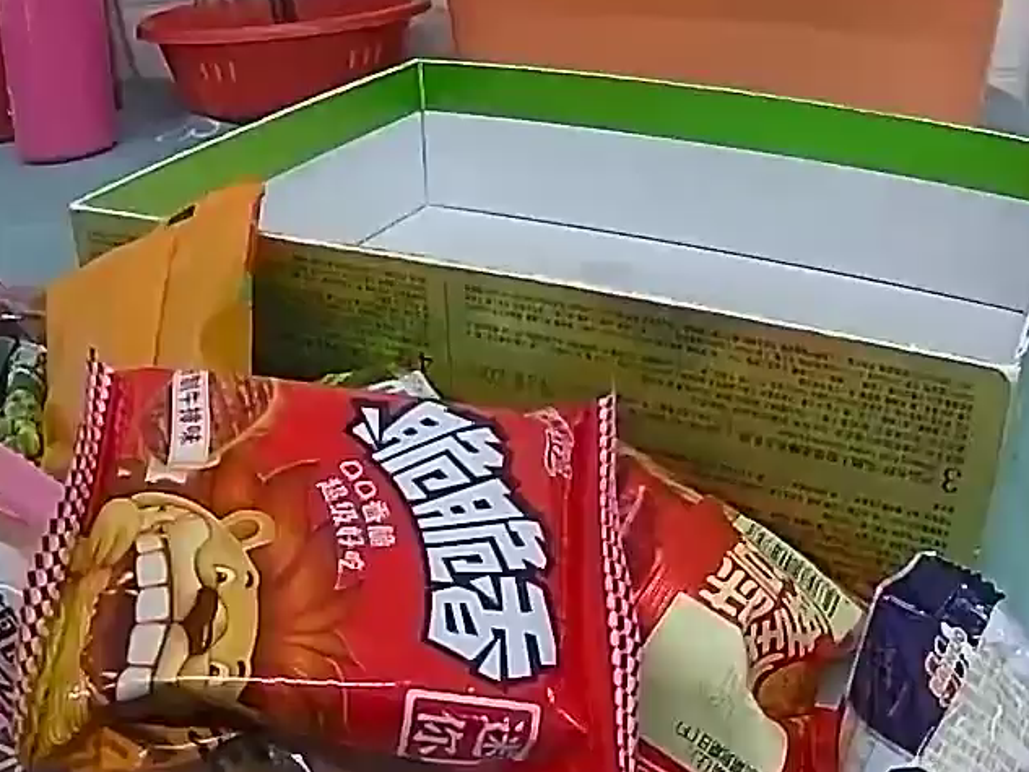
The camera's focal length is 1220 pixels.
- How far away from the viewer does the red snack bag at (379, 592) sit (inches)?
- About 8.0 inches from the camera.
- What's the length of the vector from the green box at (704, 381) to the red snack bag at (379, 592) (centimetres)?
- Approximately 10.8 centimetres.
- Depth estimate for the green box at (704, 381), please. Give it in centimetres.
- That's 27.6 centimetres.
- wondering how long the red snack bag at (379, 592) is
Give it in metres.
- About 0.107 metres, I think.
